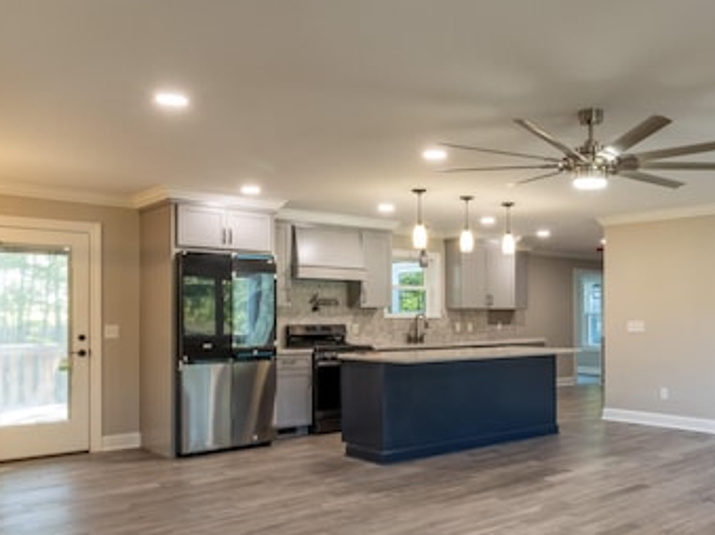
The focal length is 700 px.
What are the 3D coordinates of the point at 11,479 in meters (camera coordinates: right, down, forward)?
(-2.62, 1.65, 5.68)

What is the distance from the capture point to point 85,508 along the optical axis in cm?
475

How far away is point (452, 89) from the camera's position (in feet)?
11.7

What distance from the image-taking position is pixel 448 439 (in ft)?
20.2

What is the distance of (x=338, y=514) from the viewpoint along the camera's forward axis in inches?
171

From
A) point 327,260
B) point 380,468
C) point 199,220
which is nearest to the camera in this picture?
point 380,468

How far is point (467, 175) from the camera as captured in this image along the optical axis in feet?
18.3

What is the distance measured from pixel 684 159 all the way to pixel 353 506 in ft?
11.4

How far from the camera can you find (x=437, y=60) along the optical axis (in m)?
3.19

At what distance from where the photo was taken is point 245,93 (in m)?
3.81

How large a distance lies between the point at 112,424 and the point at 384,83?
4743 mm

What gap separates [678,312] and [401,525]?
4607mm

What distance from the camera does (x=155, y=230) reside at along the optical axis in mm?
6867

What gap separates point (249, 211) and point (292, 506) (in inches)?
131

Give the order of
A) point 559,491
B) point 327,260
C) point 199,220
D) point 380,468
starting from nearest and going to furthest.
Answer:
point 559,491, point 380,468, point 199,220, point 327,260

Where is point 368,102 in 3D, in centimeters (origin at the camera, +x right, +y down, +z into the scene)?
(7, -87, 384)

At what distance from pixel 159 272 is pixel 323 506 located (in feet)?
10.1

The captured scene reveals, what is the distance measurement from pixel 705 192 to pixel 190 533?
17.1 ft

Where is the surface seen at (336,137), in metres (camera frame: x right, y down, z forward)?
(-0.11, -0.82, 4.62)

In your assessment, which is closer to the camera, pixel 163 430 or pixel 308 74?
pixel 308 74

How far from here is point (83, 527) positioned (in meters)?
4.31

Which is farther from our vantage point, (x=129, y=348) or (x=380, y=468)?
(x=129, y=348)

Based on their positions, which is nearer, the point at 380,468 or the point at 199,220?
the point at 380,468
